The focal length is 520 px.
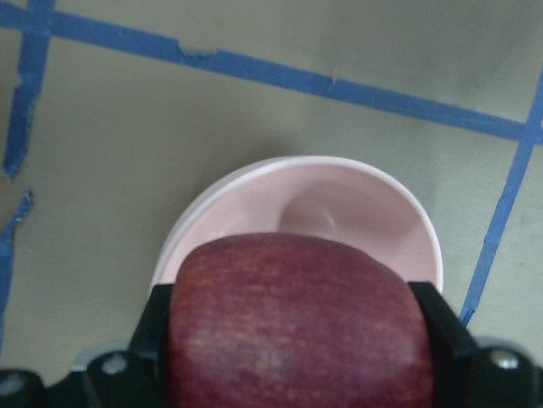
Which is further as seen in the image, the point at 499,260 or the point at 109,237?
the point at 499,260

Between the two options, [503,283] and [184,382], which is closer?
[184,382]

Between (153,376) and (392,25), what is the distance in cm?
18.7

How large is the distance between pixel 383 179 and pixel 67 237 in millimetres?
134

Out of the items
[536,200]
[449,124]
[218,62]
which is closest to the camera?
[218,62]

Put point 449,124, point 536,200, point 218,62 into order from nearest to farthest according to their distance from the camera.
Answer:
point 218,62
point 449,124
point 536,200

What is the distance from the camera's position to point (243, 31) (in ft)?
0.715

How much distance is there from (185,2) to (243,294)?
0.433 ft

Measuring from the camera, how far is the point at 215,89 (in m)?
0.221

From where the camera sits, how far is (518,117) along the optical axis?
271 millimetres

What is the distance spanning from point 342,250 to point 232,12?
12.0 cm

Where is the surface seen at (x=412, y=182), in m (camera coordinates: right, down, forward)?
(0.070, -0.011, 0.264)

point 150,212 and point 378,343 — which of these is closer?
point 378,343

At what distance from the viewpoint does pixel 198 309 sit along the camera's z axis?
0.130 meters

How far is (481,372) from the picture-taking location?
10.7cm

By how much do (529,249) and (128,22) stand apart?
24.2cm

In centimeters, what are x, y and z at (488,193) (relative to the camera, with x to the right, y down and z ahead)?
(11.4, -0.6, 28.0)

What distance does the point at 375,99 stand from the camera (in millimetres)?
245

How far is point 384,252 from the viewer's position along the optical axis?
0.775ft

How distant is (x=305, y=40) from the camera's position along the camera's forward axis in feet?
0.744

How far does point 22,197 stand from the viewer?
21.1 centimetres

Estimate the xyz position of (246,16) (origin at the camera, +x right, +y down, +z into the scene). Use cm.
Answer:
(-1.0, -7.9, 21.7)
